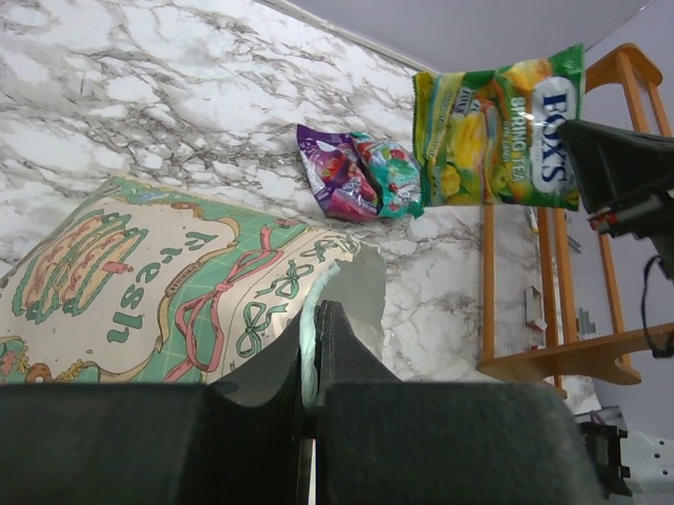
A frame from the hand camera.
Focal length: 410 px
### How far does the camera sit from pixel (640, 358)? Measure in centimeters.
about 77.3 centimeters

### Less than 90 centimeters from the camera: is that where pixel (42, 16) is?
yes

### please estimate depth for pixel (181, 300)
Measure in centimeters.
about 19.1 centimeters

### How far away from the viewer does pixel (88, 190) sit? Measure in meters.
about 0.430 meters

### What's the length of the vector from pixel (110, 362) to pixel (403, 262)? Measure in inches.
about 19.6 inches

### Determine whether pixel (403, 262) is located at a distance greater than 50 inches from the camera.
no

